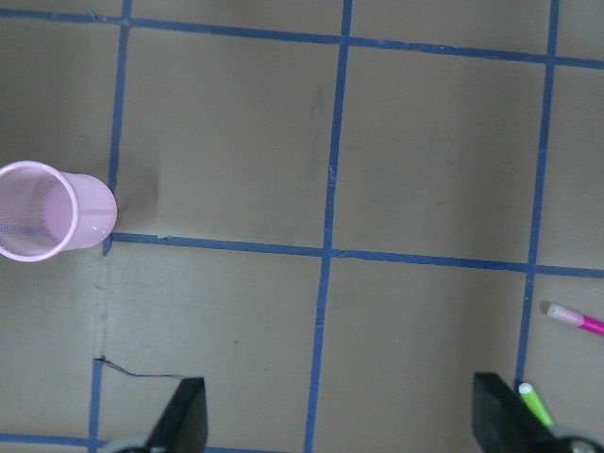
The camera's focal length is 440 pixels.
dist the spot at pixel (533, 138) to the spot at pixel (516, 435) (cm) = 46.7
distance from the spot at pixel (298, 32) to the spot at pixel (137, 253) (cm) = 30.6
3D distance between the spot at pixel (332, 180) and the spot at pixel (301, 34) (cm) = 16.6
